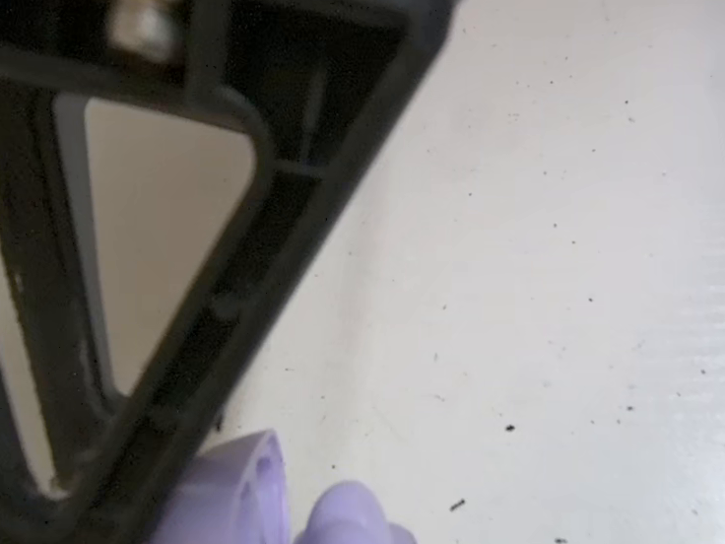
Which is more close to camera, the surface at (676, 537) or the surface at (427, 400)? Return JSON. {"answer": "surface at (676, 537)"}
Tell me how far it is between the surface at (32, 240) and the surface at (663, 30). Answer in mm. Return JSON. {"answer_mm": 287}
Is it the surface at (32, 240) or the surface at (156, 4) that's closer to the camera? Return JSON. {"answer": "surface at (156, 4)"}
Quick one: depth of the surface at (596, 200) in mm? Return JSON. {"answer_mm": 234}
Distance from camera to the surface at (663, 30) minus distance to the surface at (345, 498): what is it in mm? Return JSON. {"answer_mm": 211}
